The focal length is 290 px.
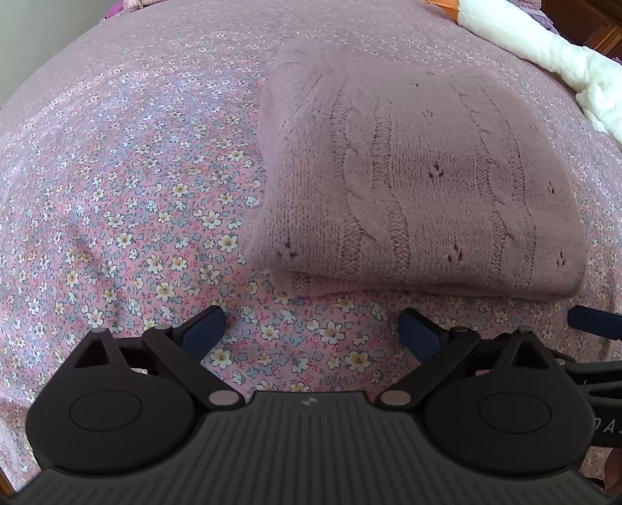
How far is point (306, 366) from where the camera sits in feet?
0.46

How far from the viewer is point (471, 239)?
0.13 meters

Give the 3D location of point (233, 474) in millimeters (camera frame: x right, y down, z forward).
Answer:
(-14, 40, 38)

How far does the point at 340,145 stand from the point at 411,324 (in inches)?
3.79

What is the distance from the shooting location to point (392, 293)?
0.16m

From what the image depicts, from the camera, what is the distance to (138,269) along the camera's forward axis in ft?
0.53

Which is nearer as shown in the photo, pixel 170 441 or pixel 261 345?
pixel 170 441

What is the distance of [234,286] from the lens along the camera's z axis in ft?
0.53

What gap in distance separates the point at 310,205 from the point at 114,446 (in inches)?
4.58

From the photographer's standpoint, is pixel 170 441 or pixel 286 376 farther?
pixel 286 376

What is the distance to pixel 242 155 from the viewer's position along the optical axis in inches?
8.17

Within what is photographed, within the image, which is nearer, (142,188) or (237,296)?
(237,296)

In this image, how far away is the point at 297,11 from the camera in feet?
1.40

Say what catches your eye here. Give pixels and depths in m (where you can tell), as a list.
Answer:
- white fluffy garment (544, 54)
- pink cable-knit sweater (420, 182)
- flowered bedsheet (136, 194): 0.191 m

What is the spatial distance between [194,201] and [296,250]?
0.10m

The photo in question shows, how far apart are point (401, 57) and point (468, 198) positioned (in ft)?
0.96

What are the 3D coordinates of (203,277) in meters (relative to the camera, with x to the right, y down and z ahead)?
(-0.063, 0.019, 0.162)

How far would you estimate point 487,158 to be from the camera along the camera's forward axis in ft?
0.48
